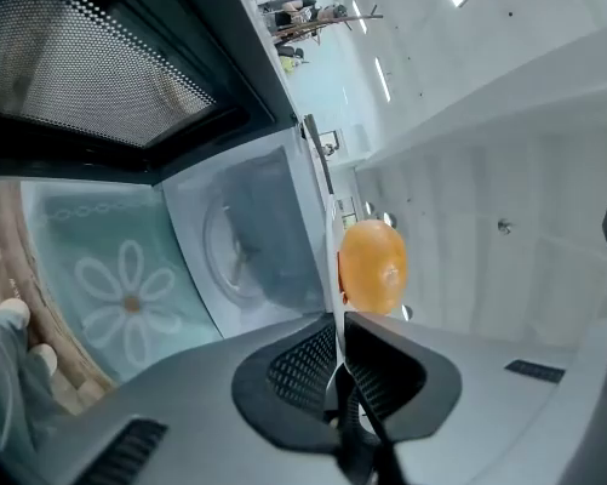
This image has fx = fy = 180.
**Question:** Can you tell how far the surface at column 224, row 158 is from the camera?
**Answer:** Looks like 0.217 m.

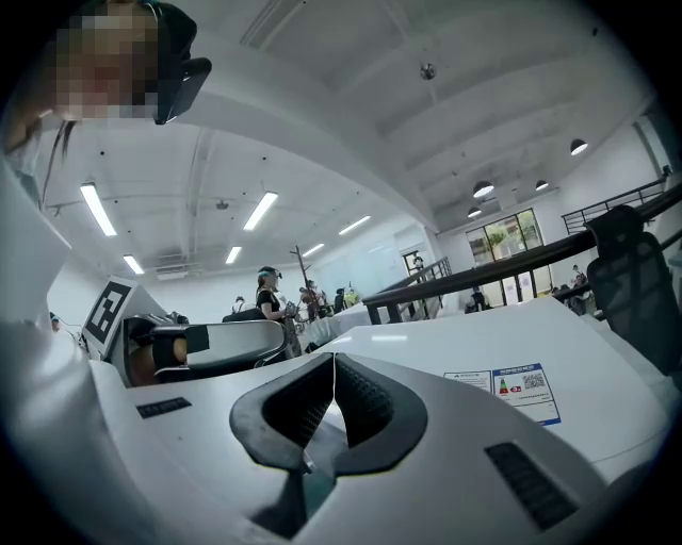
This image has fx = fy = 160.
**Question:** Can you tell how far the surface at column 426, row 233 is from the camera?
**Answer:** Looks like 4.326 m.

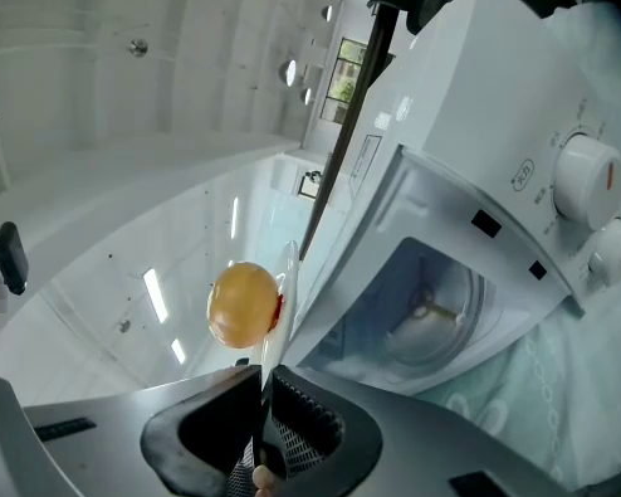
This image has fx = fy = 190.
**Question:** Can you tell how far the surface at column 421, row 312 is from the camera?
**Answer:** Looks like 0.288 m.

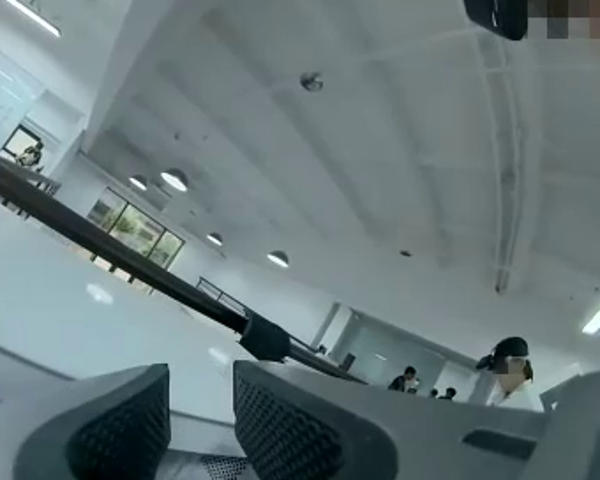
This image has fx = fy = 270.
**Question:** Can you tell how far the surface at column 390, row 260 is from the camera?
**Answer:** Looks like 5.454 m.

